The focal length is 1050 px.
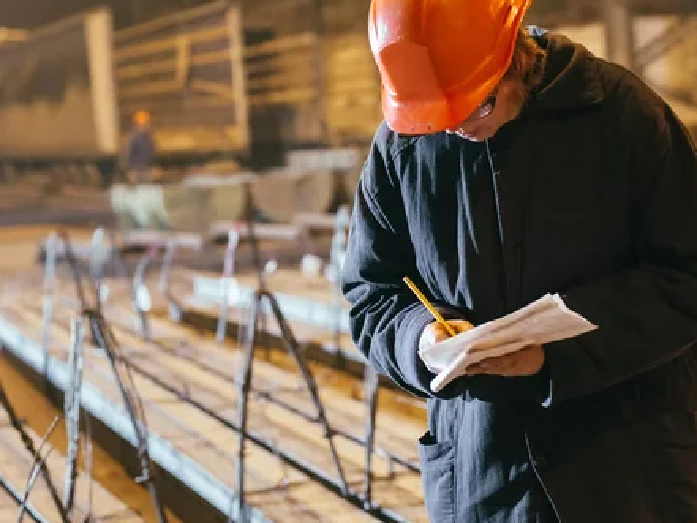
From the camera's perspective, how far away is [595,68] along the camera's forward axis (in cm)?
144

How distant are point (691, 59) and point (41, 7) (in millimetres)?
11451

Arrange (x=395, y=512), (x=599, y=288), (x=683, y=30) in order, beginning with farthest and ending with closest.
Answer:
(x=683, y=30), (x=395, y=512), (x=599, y=288)

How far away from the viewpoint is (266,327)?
6.39 m

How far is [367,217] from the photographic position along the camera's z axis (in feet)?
5.41

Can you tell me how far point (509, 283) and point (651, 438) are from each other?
29cm

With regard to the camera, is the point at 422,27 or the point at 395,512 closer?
the point at 422,27

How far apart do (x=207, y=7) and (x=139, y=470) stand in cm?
1242

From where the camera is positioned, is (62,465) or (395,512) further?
(62,465)

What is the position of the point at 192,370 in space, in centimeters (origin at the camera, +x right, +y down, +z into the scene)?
(-81, 56, 545)

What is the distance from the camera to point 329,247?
11.0 meters

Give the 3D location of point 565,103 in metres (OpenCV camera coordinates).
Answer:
(0.29, -0.21, 1.42)

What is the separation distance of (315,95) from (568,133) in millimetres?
16168

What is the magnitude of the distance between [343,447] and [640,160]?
2.80m

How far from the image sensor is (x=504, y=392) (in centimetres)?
148

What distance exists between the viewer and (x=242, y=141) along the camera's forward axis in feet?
53.6

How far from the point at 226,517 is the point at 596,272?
105 inches

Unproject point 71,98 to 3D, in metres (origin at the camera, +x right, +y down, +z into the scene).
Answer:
(-4.92, -2.90, 18.82)

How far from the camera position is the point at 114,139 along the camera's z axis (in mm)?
18216

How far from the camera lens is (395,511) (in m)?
3.30

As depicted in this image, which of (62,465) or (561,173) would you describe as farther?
(62,465)

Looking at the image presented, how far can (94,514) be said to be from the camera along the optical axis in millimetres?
3583

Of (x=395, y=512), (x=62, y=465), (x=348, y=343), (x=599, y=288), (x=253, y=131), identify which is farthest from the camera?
(x=253, y=131)
